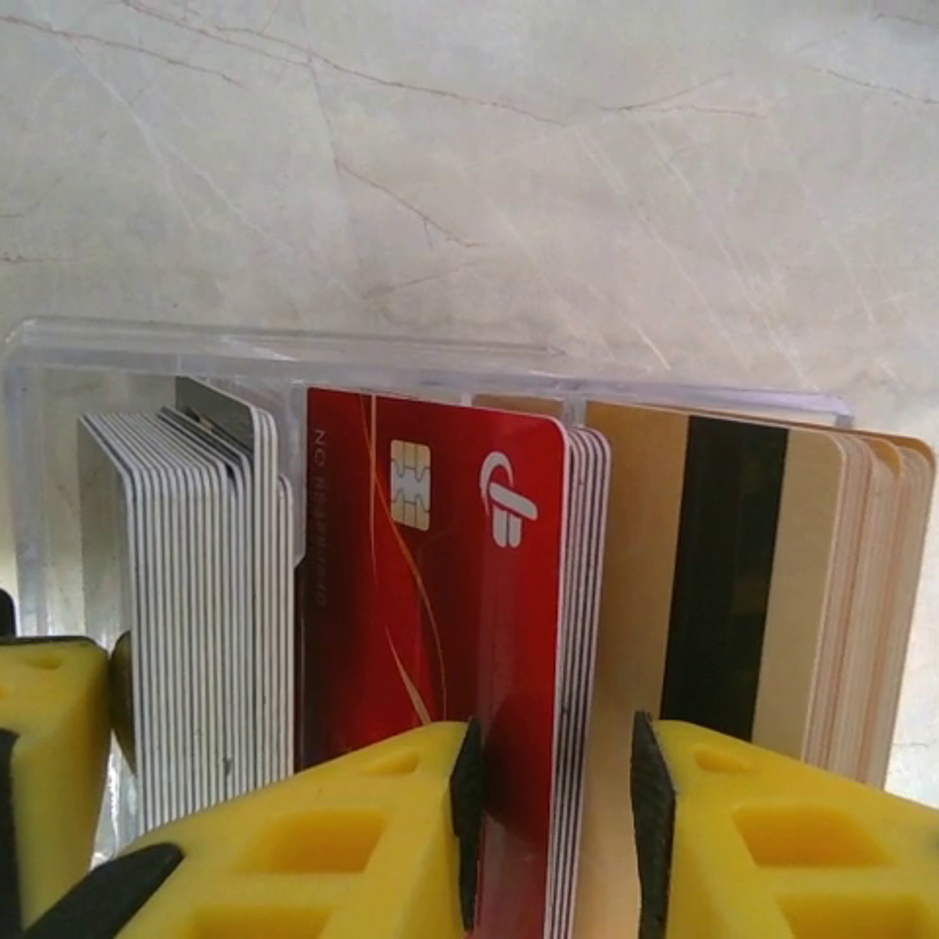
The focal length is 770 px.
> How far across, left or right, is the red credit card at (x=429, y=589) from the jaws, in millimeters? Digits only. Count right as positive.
-16
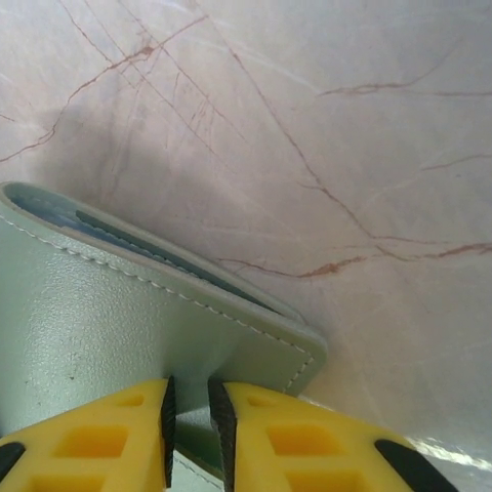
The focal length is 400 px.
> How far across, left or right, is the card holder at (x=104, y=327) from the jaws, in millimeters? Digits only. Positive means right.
-20
